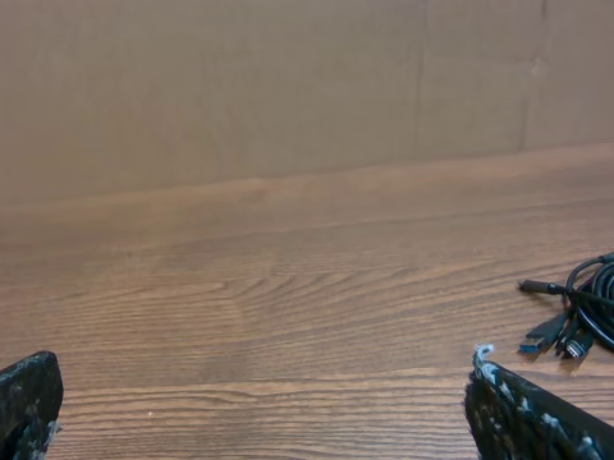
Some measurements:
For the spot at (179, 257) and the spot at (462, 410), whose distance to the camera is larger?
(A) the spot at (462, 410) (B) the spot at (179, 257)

B

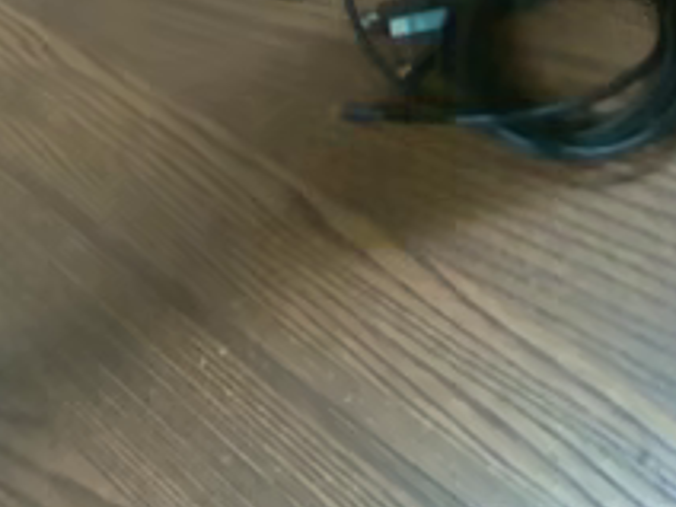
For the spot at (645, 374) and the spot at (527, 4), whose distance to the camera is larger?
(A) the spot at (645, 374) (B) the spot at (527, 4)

B

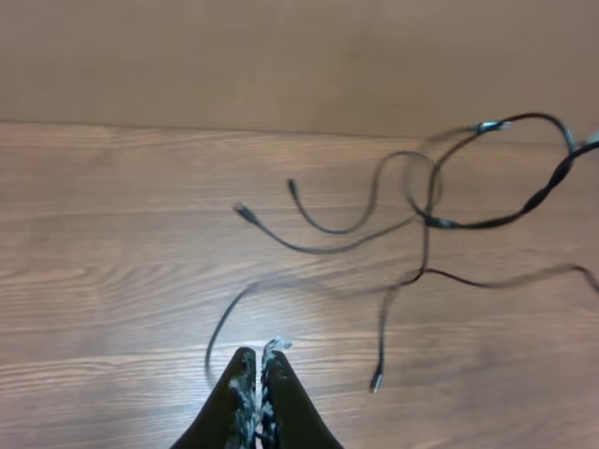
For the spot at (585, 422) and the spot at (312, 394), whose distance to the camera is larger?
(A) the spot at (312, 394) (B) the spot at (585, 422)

B

